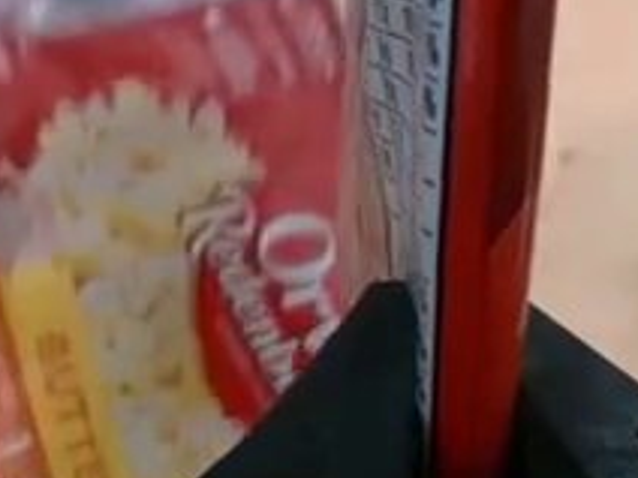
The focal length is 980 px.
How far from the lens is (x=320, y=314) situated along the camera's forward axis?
9.22 inches

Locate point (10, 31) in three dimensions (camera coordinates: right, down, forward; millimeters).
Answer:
(-76, -51, 238)

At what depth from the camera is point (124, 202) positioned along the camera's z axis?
236 mm

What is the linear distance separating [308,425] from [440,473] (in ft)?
0.04

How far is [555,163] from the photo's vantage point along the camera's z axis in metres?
0.30

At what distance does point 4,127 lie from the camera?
0.23 meters

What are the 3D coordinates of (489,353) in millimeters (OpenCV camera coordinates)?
(13, 8, 74)

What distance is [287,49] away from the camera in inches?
9.57

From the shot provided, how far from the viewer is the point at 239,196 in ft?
0.78

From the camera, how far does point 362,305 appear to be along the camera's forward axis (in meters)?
0.09

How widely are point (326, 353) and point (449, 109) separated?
0.02 m

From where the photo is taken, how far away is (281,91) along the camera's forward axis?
24.1 centimetres

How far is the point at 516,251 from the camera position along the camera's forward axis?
7.2 centimetres

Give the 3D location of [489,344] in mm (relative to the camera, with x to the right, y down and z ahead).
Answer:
(13, 8, 74)
